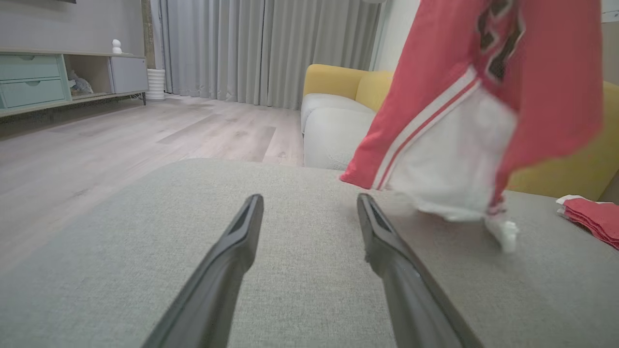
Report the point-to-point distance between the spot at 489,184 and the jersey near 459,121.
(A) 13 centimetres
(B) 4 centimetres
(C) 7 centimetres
C
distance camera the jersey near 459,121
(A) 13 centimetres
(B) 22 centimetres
B
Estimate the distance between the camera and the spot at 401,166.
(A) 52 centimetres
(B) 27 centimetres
B
